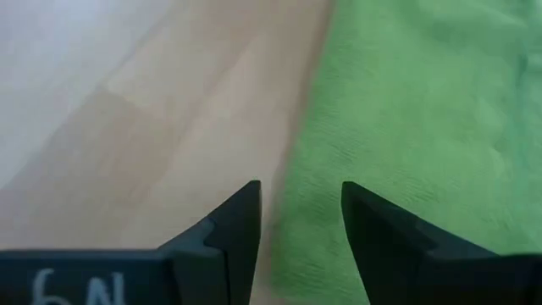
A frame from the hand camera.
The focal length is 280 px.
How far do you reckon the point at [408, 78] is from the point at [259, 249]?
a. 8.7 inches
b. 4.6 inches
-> b. 4.6 inches
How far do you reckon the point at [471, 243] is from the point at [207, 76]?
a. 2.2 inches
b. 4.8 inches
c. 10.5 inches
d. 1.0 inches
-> b. 4.8 inches
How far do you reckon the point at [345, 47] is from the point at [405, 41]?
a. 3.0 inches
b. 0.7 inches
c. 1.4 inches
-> c. 1.4 inches
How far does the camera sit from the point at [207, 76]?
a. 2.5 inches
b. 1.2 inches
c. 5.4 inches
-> c. 5.4 inches
